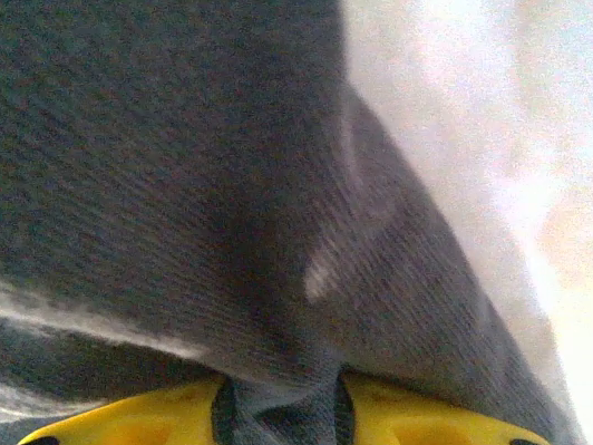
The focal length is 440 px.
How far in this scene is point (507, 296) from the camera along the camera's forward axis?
0.093 m

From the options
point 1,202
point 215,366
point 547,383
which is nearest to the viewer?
point 1,202

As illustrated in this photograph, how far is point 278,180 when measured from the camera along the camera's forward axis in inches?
2.77

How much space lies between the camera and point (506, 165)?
81 millimetres

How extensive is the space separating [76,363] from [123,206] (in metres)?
0.036

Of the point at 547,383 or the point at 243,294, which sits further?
the point at 547,383

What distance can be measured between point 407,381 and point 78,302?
0.058 m

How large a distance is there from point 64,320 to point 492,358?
0.074 metres

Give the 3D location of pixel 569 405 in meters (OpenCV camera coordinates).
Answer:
(0.066, 0.045, 0.107)

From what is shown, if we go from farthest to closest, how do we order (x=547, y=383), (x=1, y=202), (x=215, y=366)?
(x=547, y=383) → (x=215, y=366) → (x=1, y=202)

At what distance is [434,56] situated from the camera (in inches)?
2.85

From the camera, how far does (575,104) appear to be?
0.078 meters

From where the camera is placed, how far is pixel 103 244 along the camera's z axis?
0.200 feet

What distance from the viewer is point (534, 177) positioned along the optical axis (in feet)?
0.271

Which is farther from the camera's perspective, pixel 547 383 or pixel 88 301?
pixel 547 383

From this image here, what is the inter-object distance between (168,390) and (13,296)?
1.26 inches

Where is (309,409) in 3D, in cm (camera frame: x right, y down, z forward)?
(0.3, 4.1, 9.4)

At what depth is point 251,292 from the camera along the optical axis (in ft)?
0.247

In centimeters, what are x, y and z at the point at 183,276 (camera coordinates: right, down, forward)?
(-1.8, 0.8, 6.7)

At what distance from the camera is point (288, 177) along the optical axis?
0.070 metres

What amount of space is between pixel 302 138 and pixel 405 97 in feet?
0.065
